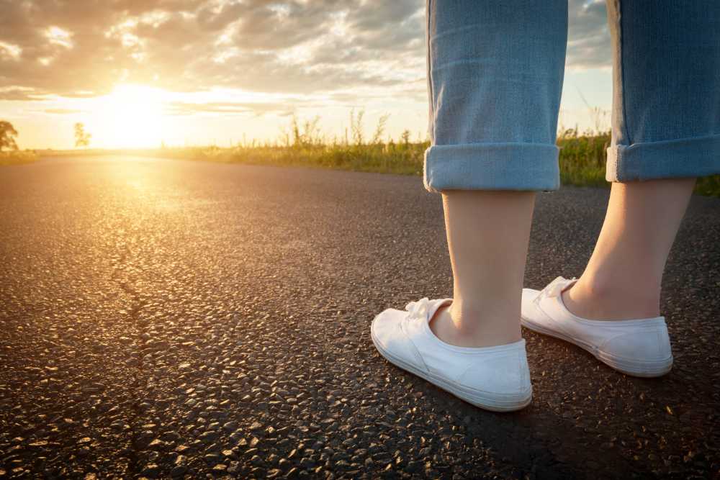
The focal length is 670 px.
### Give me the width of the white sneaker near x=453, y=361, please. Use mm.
around 104 mm

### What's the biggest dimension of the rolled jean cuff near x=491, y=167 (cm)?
around 13.8 cm

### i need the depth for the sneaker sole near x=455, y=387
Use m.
around 0.776 m

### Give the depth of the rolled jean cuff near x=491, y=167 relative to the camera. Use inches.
around 27.0 in

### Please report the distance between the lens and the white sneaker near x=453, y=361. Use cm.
around 78.3 cm

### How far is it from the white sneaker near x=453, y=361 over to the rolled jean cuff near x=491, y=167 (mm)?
around 240 mm

